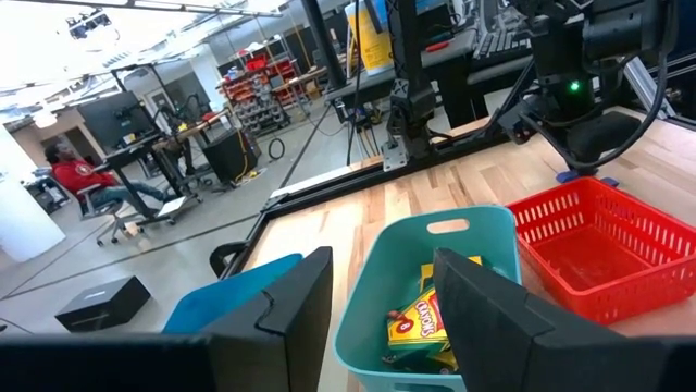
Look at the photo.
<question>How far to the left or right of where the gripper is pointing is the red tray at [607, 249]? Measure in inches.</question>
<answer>9.7 to the right</answer>
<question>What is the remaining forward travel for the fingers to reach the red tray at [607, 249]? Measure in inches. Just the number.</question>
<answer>8.5</answer>
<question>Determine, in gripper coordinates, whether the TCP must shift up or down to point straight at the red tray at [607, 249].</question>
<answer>down</answer>
